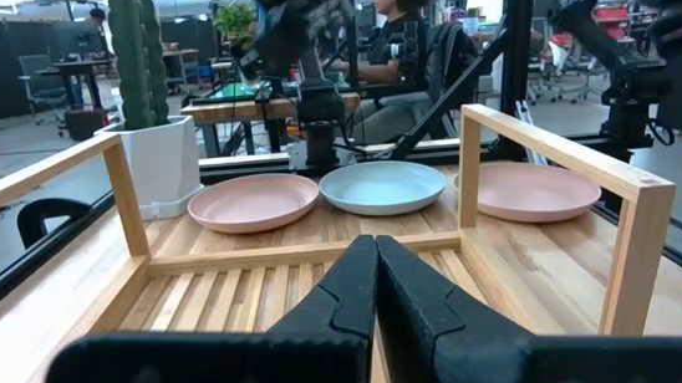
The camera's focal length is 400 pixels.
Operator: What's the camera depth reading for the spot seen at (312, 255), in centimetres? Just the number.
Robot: 45.9
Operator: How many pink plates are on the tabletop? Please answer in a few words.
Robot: Two pink plates
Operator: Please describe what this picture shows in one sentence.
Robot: A dark gripper extends over a slatted rack on a tabletop, with pink and light blue plates and a potted cactus behind it, in a workspace where robotic arms and a seated person are visible in the background.
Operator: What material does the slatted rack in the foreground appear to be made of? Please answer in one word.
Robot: Wood
